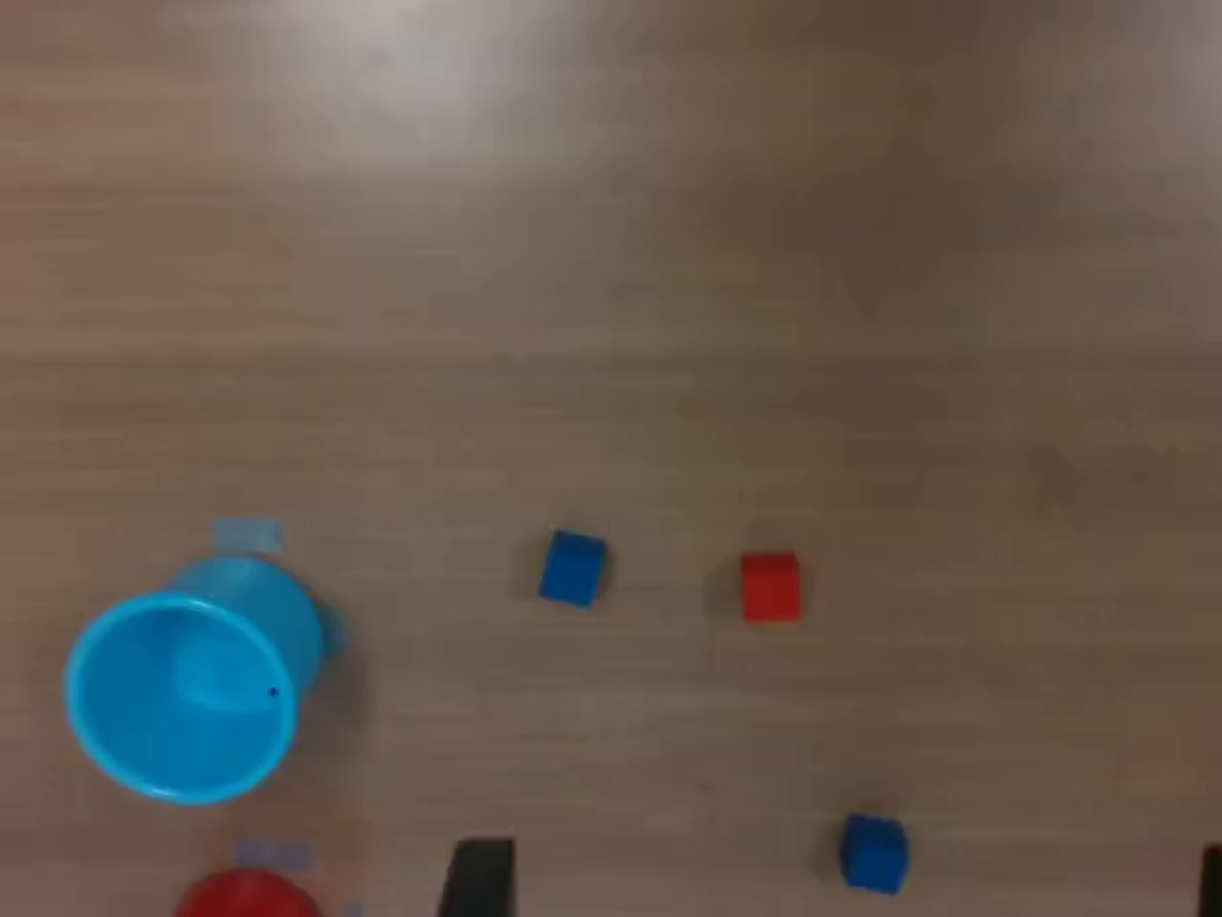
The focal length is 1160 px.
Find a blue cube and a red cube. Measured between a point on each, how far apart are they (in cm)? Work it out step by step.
Blue cube: at (871, 849), depth ≈ 56.3 cm
Red cube: at (770, 574), depth ≈ 53.1 cm
Offset in the image plane ≈ 14.4 cm
Depth offset = 56.3 - 53.1 = 3.2 cm
Distance = √(offset in the image plane² + depth offset²) = √(14.4² + 3.2²) = 14.8 cm
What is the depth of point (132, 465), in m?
0.56
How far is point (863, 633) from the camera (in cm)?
56.3
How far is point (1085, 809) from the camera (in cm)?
58.3
